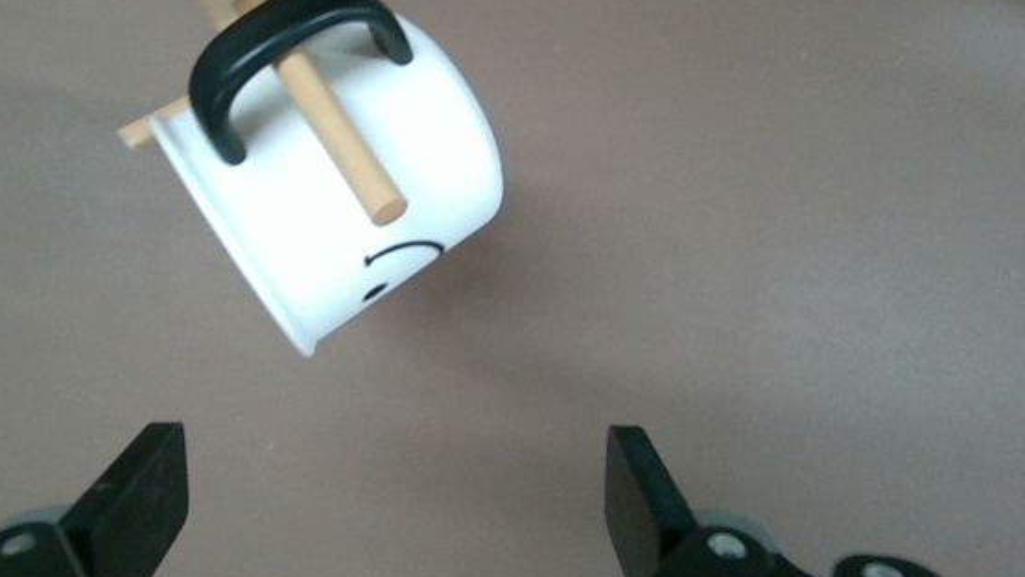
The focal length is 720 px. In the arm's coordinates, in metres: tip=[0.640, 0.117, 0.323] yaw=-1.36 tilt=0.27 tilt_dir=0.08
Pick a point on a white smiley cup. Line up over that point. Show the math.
White smiley cup: pixel (244, 150)
Spot straight below the gripper: (412, 369)
Error right in the image ≈ -0.044 m
Error up in the image ≈ 0.082 m
Image right, in the arm's axes = (cos(yaw), sin(yaw)) = (cos(-1.36), sin(-1.36)) = (0.209, -0.978)
Image up, in the arm's axes = (-sin(yaw), cos(yaw)) = (0.978, 0.209)
Move = error right · image right + error up · image up = -0.044 · (0.209, -0.978) + 0.082 · (0.978, 0.209) = (0.071, 0.060) m
Target = tip + move = (0.640, 0.117) + (0.071, 0.060) = (0.711, 0.177) m
Length of the move = √(0.071² + 0.060²) = 0.093 m
Lined up to begin with (within 0.02 m)? 0.093 ≥ 0.02, so no
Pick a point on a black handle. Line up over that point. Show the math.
Black handle: pixel (314, 6)
Spot straight below the gripper: (412, 369)
Error right in the image ≈ -0.021 m
Error up in the image ≈ 0.113 m
Image right, in the arm's axes = (cos(yaw), sin(yaw)) = (cos(-1.36), sin(-1.36)) = (0.209, -0.978)
Image up, in the arm's axes = (-sin(yaw), cos(yaw)) = (0.978, 0.209)
Move = error right · image right + error up · image up = -0.021 · (0.209, -0.978) + 0.113 · (0.978, 0.209) = (0.106, 0.044) m
Target = tip + move = (0.640, 0.117) + (0.106, 0.044) = (0.746, 0.161) m
Length of the move = √(0.106² + 0.044²) = 0.115 m
Lined up to begin with (within 0.02 m)? 0.115 ≥ 0.02, so no
